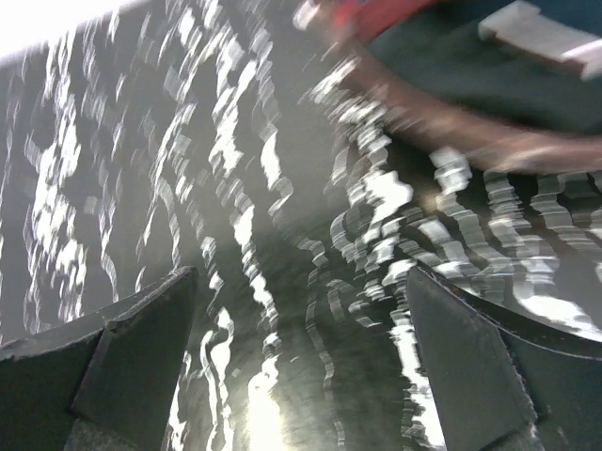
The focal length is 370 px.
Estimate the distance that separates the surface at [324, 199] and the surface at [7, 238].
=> 35.8 centimetres
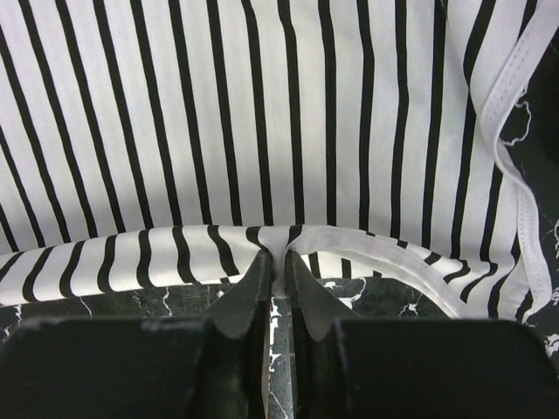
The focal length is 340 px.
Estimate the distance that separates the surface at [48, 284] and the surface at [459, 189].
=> 24.5 centimetres
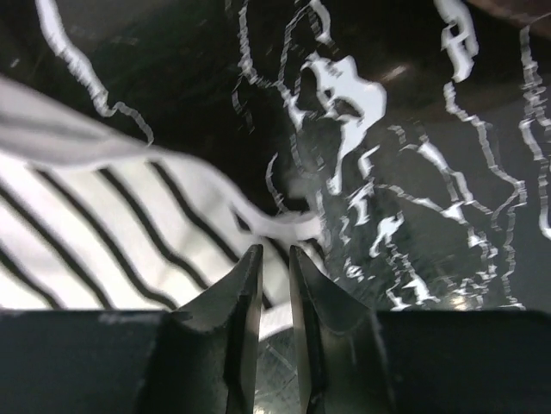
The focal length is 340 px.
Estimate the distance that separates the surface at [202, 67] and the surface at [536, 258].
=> 19.1 centimetres
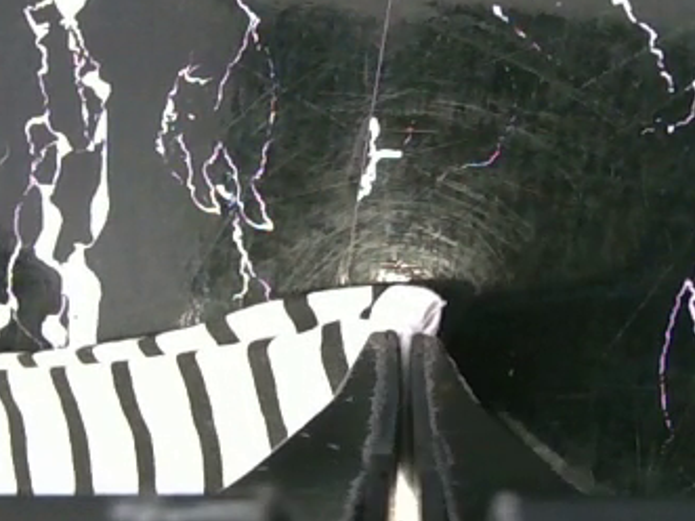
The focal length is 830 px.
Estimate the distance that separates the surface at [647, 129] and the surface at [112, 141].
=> 11.5 centimetres
